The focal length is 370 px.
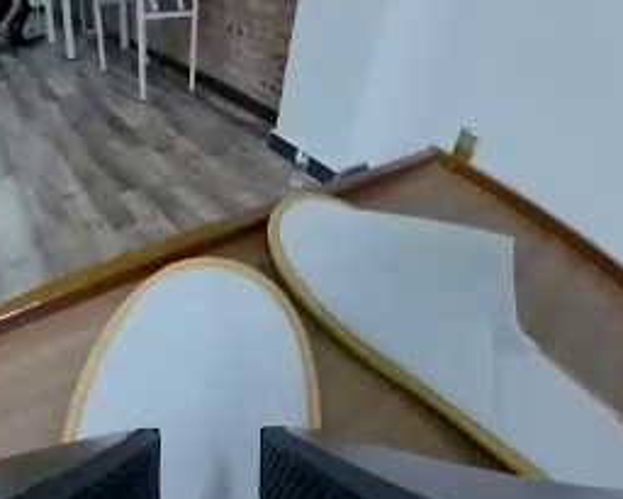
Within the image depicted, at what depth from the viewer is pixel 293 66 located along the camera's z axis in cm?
149.9

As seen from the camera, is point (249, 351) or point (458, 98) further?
point (458, 98)

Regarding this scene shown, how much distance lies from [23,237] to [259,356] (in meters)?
1.247

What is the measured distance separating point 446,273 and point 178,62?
8.830ft

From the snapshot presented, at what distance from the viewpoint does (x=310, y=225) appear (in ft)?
0.796

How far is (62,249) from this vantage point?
0.988m

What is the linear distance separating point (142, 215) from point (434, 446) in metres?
1.239

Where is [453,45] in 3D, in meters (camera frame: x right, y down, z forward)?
(0.539, -0.723, 1.257)

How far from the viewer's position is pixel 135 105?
186.2 centimetres

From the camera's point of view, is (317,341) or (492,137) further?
(492,137)

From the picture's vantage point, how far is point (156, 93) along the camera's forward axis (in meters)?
2.042

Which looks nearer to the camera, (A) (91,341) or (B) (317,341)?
(A) (91,341)

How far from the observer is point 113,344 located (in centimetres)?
12.8

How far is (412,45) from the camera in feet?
4.435

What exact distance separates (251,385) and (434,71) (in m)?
1.494

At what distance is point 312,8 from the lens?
1316 mm

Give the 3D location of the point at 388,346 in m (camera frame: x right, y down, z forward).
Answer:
(0.041, 0.050, 0.193)

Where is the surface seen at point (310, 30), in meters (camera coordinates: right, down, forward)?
(0.028, -0.869, 1.371)

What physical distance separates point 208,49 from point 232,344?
240.6 cm

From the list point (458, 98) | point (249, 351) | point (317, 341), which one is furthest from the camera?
point (458, 98)

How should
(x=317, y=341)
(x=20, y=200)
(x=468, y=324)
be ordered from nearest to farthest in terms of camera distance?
(x=317, y=341) → (x=468, y=324) → (x=20, y=200)

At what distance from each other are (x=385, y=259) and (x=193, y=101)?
2.154 meters

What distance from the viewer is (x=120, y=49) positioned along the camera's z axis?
2667mm
